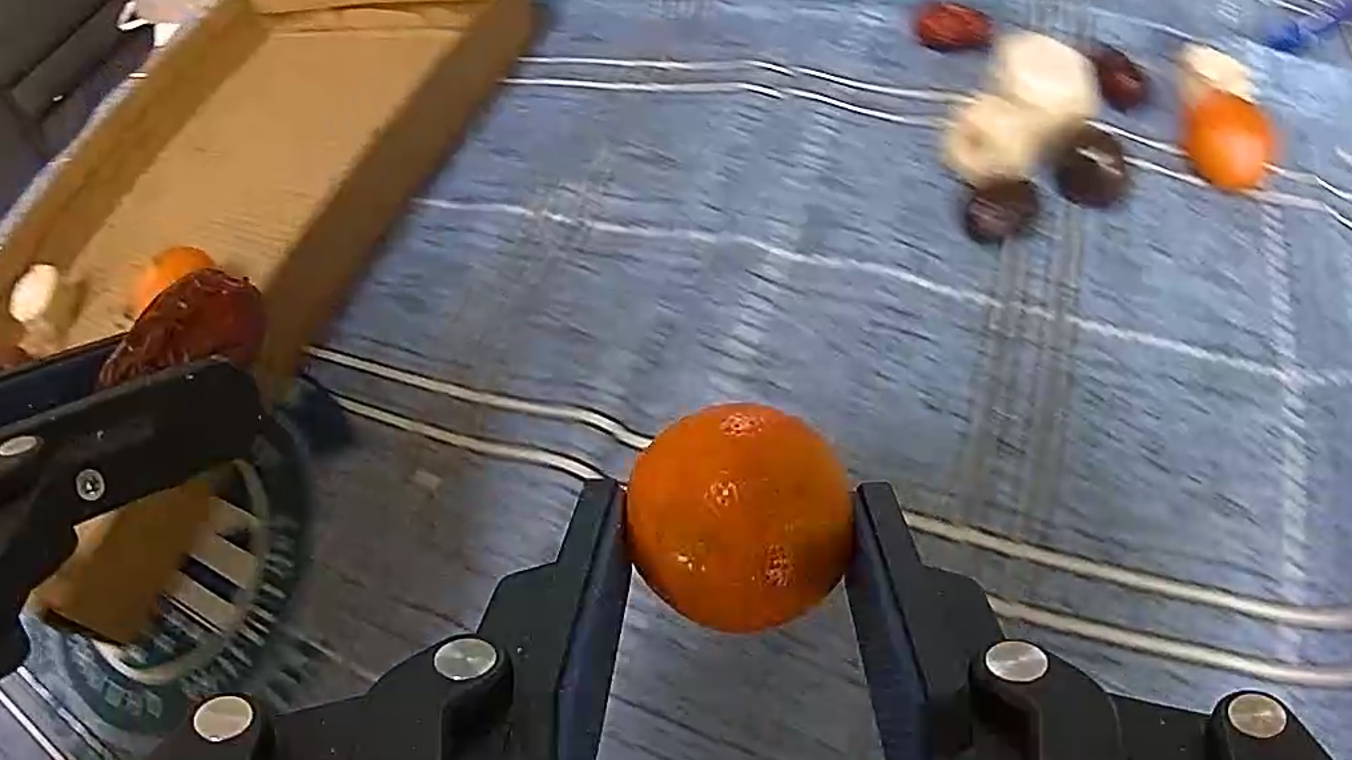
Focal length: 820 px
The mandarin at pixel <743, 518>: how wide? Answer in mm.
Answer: 31 millimeters
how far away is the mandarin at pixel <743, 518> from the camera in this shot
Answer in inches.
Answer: 4.1 inches
